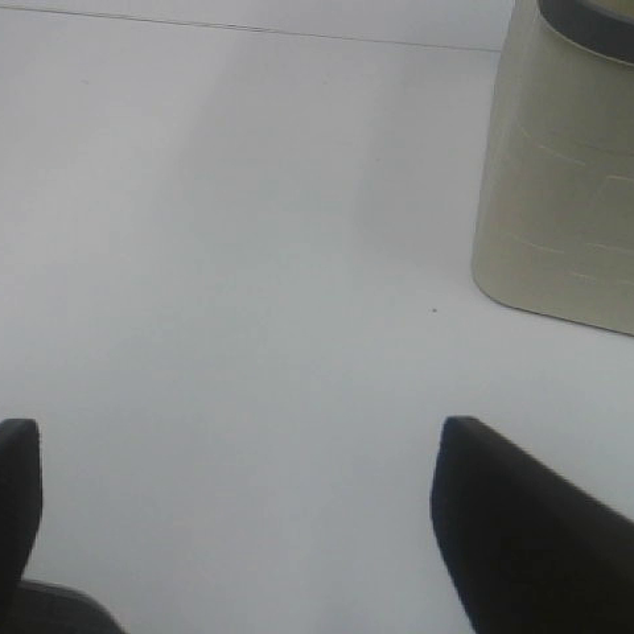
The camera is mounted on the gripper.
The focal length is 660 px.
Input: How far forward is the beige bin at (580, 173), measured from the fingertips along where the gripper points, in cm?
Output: 26.1 cm
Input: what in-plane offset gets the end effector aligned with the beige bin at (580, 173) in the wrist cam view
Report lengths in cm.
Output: right by 19.5 cm; up by 0.3 cm
